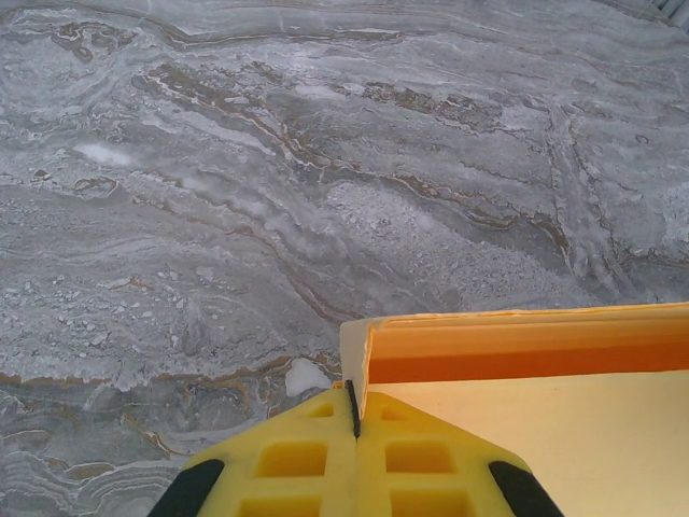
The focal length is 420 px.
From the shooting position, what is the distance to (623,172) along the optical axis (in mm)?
348

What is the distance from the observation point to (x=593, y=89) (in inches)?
16.27

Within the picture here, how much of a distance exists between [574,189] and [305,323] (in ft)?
0.781

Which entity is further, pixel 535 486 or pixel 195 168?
pixel 195 168

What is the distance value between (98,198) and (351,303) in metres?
0.153

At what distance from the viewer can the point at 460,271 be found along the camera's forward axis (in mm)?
257

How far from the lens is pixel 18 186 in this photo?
0.747 ft

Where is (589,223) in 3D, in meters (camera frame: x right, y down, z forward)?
(0.174, -0.026, 0.305)

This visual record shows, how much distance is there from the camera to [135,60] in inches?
11.87

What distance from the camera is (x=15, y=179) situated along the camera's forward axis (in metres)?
0.230

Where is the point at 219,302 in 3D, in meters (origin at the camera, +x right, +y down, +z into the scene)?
(-0.067, 0.022, 0.215)

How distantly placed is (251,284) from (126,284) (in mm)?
61

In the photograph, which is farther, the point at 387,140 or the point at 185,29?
the point at 185,29

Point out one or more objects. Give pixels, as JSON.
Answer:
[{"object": "box wall", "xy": [354, 361]}, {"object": "cream panel", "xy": [538, 442]}]

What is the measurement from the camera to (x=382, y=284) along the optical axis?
0.241 metres

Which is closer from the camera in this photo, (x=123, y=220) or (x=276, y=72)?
(x=123, y=220)

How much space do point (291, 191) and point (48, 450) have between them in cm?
17.5

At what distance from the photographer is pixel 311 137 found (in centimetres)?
29.5
